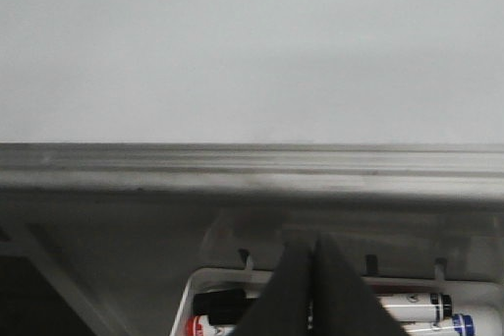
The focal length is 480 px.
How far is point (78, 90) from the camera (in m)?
0.21
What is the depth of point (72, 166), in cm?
19.6
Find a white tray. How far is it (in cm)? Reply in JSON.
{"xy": [482, 300], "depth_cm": 29.5}
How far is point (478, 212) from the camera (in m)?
0.17
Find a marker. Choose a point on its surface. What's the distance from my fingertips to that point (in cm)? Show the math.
Where the fingertips would meet: pixel (320, 272), depth ~ 11.7 cm
Marker: pixel (406, 307), depth ~ 29.7 cm
Ahead = object depth - fingertip depth = 29.7 - 11.7 = 18.0 cm
Right of the fingertips ~ 5.4 cm
Down from the fingertips ~ 7.0 cm
Straight-line distance = sqrt(ahead**2 + right**2 + down**2) = sqrt(18.0**2 + 5.4**2 + 7.0**2) = 20.1 cm
